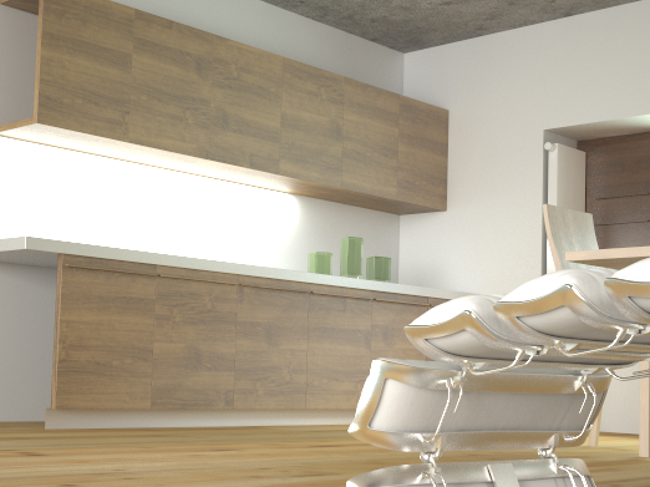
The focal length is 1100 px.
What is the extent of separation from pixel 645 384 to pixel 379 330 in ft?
7.07

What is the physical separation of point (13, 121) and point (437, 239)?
3.00 m

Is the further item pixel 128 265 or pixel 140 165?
pixel 140 165

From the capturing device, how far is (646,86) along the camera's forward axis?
633 cm

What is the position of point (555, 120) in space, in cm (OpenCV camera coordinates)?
(138, -73, 670)

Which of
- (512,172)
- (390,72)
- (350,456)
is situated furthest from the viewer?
(390,72)

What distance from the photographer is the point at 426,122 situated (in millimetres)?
7055

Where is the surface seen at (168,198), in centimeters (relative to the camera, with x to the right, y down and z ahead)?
(-84, -24, 594)

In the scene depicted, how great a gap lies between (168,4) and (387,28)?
5.21 feet

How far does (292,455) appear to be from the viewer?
3.66 metres

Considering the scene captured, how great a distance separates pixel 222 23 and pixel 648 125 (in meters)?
2.54

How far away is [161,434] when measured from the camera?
4.58 m

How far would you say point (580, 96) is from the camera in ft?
21.7

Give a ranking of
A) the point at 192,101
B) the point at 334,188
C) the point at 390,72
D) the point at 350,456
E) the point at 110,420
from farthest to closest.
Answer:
the point at 390,72, the point at 334,188, the point at 192,101, the point at 110,420, the point at 350,456

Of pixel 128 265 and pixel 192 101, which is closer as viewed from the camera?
pixel 128 265

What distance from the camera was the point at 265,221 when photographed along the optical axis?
648cm

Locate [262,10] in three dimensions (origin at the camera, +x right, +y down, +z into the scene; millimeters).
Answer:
(-373, -1369, 6555)

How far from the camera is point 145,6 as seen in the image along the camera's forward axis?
5.89 meters

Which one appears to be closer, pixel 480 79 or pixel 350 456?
pixel 350 456

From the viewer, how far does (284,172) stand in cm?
607

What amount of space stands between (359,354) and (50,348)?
1697mm

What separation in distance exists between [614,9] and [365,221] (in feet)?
6.43

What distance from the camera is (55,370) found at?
15.1 feet
